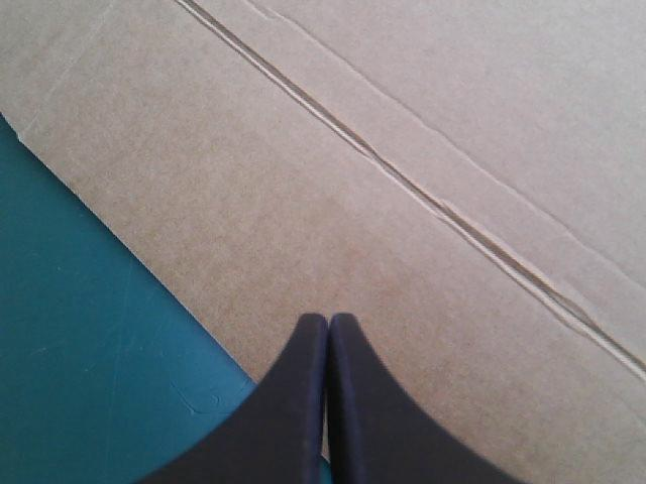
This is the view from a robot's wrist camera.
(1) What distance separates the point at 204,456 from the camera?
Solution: 6.4 centimetres.
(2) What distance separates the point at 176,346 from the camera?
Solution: 21.1 centimetres.
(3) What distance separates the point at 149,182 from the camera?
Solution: 23.2 centimetres.
